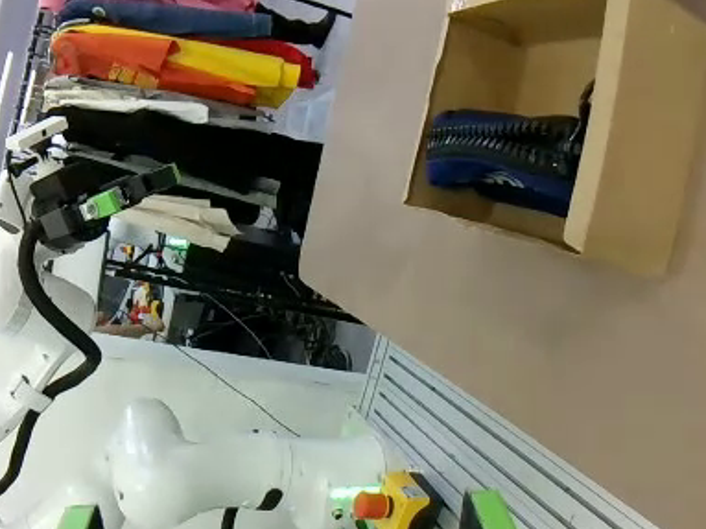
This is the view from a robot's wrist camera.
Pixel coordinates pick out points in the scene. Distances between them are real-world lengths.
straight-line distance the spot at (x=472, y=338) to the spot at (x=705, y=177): 277 millimeters.
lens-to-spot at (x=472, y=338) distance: 612 millimeters.
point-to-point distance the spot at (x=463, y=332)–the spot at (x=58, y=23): 1776 millimeters.
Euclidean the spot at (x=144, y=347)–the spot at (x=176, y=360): 129 millimeters.
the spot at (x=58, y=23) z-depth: 1840 millimeters.
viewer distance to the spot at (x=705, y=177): 397 millimeters.
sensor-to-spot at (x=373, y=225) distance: 853 millimeters.
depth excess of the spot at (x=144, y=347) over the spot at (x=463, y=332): 1285 millimeters.
